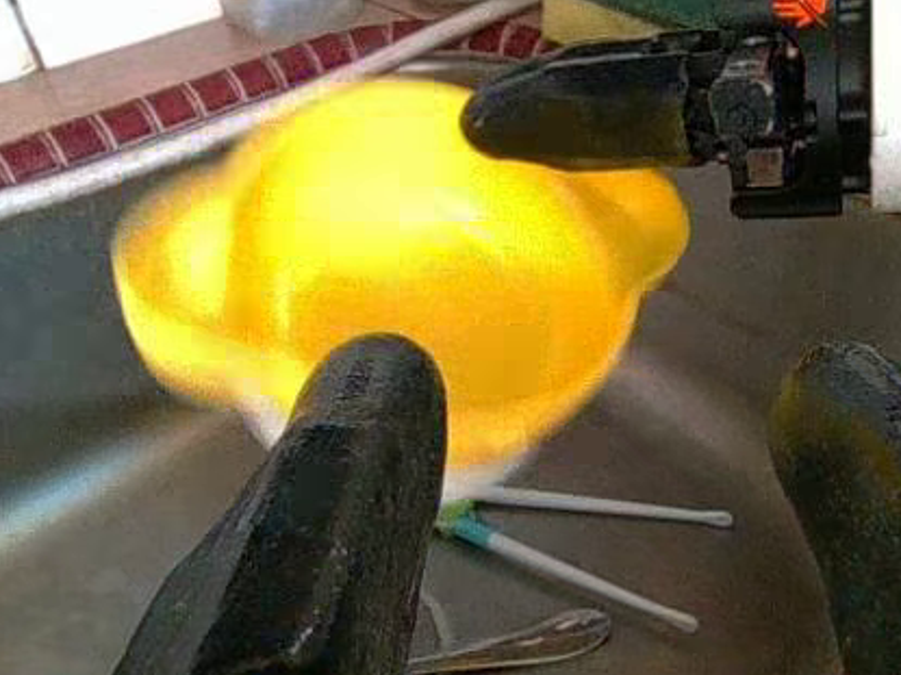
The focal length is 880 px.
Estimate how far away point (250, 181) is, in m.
0.240
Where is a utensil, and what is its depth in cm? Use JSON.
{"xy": [578, 630], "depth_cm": 33.7}
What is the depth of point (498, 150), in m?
0.249
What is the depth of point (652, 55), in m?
0.211
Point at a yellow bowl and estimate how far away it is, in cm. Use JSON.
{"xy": [357, 218], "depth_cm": 25.8}
